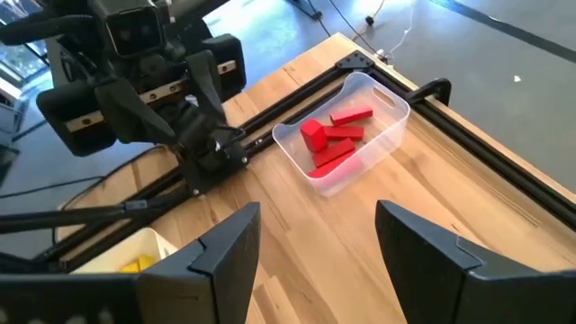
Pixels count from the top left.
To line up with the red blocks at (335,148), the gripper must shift right.
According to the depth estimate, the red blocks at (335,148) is 0.526 metres from the camera.
